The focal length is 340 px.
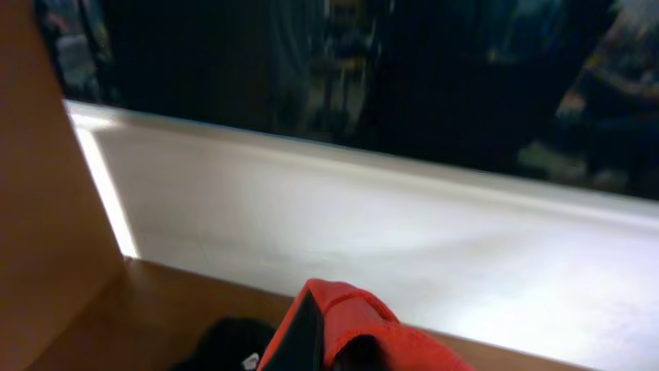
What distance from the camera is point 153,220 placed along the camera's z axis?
0.746 meters

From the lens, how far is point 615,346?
654 mm

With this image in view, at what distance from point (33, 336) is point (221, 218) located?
40.1 cm

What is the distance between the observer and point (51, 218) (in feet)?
1.989

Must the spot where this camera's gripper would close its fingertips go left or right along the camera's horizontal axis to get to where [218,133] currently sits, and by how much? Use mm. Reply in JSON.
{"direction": "left", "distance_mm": 202}

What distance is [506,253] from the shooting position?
587 millimetres

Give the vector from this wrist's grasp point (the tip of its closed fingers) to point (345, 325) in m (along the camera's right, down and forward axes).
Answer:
(0.004, -0.005, -0.025)

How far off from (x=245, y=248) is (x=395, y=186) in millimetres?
369

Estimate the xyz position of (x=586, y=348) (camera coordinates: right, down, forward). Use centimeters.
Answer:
(52.3, 33.2, 67.6)

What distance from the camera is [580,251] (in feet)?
1.813

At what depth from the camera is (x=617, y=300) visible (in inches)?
23.23

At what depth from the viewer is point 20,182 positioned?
539 millimetres

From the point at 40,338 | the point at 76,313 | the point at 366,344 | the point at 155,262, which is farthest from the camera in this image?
the point at 155,262

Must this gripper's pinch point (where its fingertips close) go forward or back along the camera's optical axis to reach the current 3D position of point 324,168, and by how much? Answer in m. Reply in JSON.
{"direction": "forward", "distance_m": 0.478}

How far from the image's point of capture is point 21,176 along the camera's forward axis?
0.539m

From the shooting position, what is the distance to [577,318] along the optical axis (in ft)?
2.086

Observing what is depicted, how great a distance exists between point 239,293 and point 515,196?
0.620m

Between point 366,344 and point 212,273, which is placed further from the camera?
point 212,273

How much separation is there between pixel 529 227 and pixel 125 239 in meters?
0.875

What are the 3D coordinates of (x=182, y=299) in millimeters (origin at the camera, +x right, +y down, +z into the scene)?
(-338, 260, 763)

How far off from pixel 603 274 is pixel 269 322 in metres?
0.644

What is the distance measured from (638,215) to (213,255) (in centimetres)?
79.4

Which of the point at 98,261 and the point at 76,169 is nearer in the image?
the point at 76,169

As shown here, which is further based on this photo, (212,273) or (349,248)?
(212,273)

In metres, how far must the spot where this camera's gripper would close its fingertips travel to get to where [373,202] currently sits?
0.500

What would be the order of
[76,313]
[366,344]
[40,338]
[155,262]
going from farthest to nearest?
[155,262], [76,313], [40,338], [366,344]

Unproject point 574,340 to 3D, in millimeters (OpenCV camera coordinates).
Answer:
(494, 313, 670)
